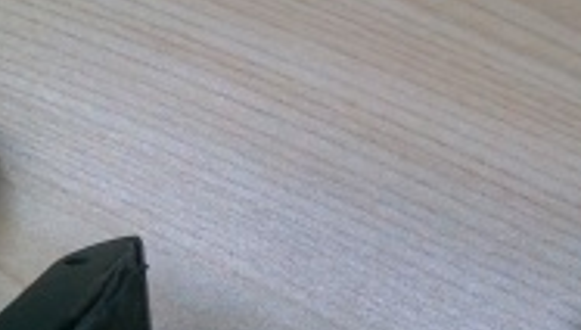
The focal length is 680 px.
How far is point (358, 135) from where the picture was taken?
Looks like 12.6cm.

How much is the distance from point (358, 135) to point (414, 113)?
1.2cm or so.

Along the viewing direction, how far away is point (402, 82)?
Estimated at 13.2cm.

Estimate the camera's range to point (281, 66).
I'd estimate 13.6cm.

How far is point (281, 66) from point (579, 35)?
Straight line: 6.1cm.

